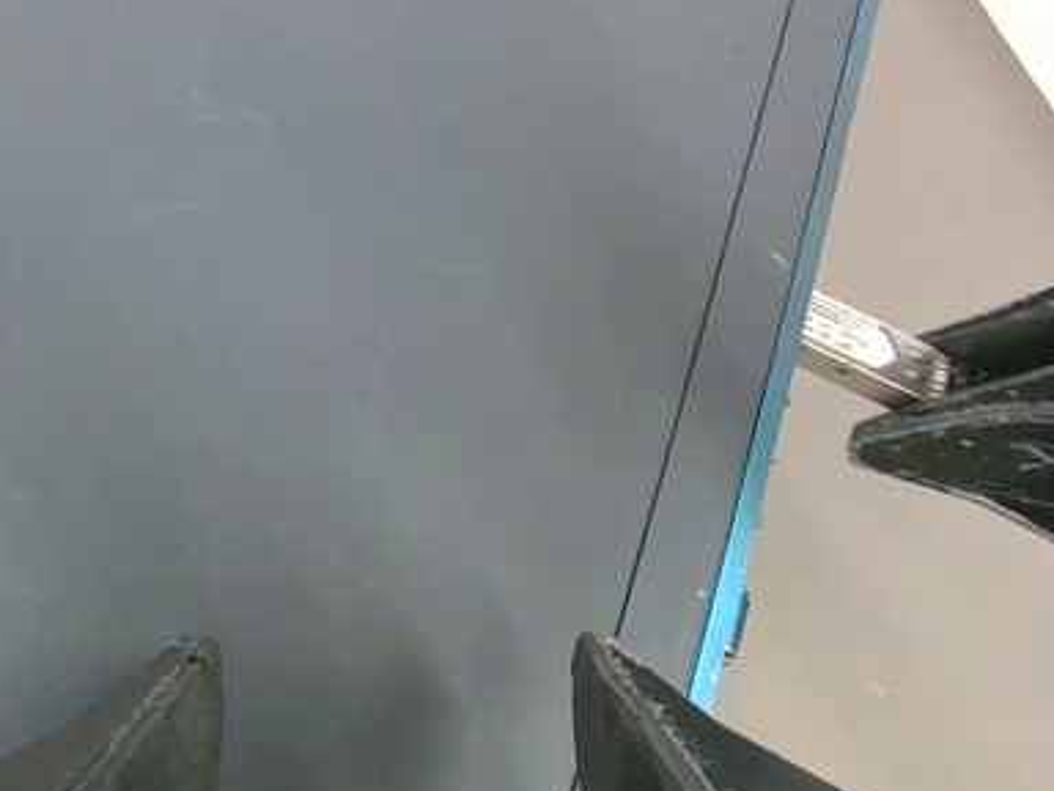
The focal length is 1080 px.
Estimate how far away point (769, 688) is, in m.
0.524
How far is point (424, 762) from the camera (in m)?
0.170
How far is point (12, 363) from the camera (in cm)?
16.8
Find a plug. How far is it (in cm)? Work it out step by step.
Pixel: (868, 358)
Edges: (854, 392), (887, 326)
Apparent size = sqrt((887 - 854)^2 + (392 - 326)^2) = 74 px
Real size ≈ 1.5 cm
Depth = focal length * real size / apparent size = 1080 * 1.5 / 74 = 21.9 cm
